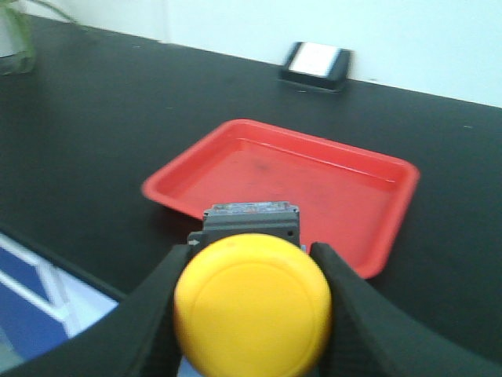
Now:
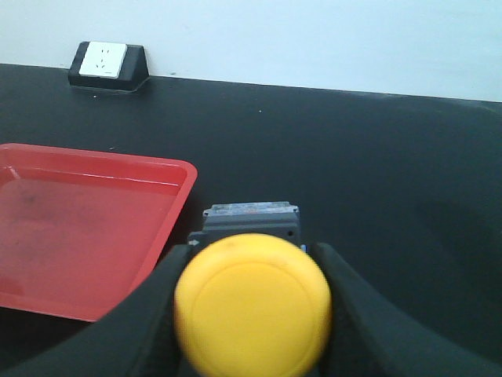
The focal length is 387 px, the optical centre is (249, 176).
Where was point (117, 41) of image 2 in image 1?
[330, 44]
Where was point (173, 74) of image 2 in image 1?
[373, 80]
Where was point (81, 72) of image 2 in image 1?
[292, 68]
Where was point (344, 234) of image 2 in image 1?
out of view
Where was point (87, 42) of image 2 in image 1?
[302, 43]
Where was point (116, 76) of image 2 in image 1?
[325, 75]
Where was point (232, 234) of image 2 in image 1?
moved
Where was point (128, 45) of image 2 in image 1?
[341, 49]
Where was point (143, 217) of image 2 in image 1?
[362, 204]
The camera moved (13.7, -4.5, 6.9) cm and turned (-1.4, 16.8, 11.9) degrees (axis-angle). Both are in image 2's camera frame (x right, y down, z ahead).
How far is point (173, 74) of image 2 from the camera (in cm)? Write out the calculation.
Same point in image 1: (373, 80)
Lens distortion: small
Corrected for the turn = (373, 80) rotated by (1.4, -16.8, -11.9) degrees = (234, 63)
Shift in x = 234 - 173 = 61 px
Pixels from centre = 234 - 249 = -15 px
Depth = (focal length * move right - pixels from centre * move ahead) / shift = (387 * 13.7 - (-15) * 6.9) / 61 = (5301.9 - (-103.5)) / 61 = 5405.4 / 61 = 88.6 cm
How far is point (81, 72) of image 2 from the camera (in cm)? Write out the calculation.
Same point in image 1: (292, 68)
Lens distortion: small
Corrected for the turn = (292, 68) rotated by (1.4, -16.8, -11.9) degrees = (153, 61)
Shift in x = 153 - 81 = 72 px
Pixels from centre = 153 - 249 = -96 px
Depth = (focal length * move right - pixels from centre * move ahead) / shift = (387 * 13.7 - (-96) * 6.9) / 72 = (5301.9 - (-662.4)) / 72 = 5964.3 / 72 = 82.8 cm
